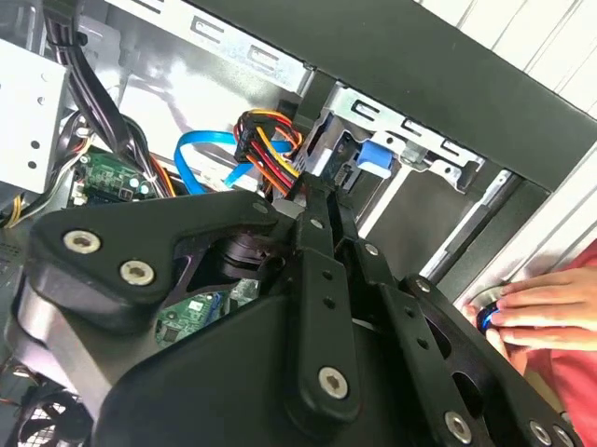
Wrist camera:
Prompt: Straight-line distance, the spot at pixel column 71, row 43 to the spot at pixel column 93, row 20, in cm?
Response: 7.7 centimetres

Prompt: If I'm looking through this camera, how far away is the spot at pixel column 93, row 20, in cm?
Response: 22.2 centimetres

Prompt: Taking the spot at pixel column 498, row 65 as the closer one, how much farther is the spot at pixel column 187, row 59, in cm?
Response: 14.5 centimetres

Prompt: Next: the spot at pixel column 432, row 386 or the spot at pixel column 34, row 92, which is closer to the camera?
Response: The spot at pixel column 432, row 386

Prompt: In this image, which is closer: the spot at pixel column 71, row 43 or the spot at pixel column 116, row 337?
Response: The spot at pixel column 116, row 337

